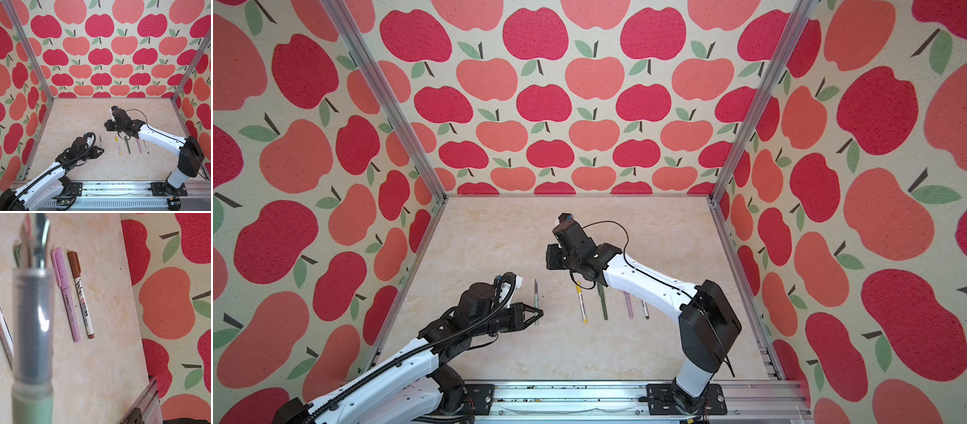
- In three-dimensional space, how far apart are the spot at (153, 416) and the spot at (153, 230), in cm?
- 48.2 centimetres
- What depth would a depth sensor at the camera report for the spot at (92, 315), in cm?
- 44.2 centimetres
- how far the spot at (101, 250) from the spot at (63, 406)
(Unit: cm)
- 34.5 centimetres
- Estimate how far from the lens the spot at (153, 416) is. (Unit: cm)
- 67.3 centimetres
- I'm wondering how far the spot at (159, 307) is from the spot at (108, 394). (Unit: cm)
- 37.1 centimetres
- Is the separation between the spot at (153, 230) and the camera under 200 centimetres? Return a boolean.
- True
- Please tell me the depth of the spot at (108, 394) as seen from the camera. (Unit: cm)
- 45.0 centimetres
